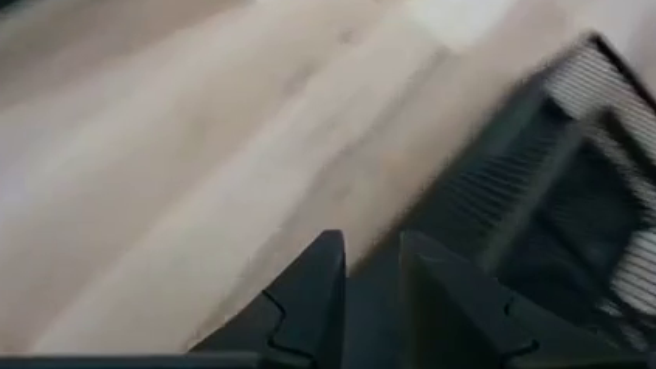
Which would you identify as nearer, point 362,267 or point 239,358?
point 239,358

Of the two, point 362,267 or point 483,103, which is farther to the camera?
point 483,103

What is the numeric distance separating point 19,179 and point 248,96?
0.091 meters

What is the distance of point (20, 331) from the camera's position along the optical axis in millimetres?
161

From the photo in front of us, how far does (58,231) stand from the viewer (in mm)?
173

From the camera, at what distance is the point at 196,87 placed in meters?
0.206

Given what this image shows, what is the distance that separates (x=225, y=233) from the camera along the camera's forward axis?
0.194m

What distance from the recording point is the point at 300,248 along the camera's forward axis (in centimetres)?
20.4

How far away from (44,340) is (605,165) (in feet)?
0.918

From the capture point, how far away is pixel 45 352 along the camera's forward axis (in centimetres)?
16.2

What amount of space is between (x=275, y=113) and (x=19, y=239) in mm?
106

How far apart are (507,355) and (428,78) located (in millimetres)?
213

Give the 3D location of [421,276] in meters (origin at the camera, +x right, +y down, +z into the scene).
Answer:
(0.016, 0.016, 0.086)

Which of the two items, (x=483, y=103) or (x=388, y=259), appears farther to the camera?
(x=483, y=103)

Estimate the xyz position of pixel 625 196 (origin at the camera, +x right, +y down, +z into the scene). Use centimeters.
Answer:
(16.7, 0.6, 28.0)

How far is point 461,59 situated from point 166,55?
6.00 inches

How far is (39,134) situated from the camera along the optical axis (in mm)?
179

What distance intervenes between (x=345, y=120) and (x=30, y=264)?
136 mm

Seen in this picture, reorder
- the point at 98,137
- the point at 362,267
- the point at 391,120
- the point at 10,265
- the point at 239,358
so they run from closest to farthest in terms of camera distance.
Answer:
the point at 239,358
the point at 10,265
the point at 98,137
the point at 362,267
the point at 391,120

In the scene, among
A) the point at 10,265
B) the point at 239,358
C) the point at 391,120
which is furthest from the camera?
the point at 391,120

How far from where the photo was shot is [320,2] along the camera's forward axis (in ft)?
0.798

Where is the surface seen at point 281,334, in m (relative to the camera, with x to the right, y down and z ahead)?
(-0.006, 0.019, 0.063)

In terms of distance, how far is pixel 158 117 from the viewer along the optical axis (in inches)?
7.75
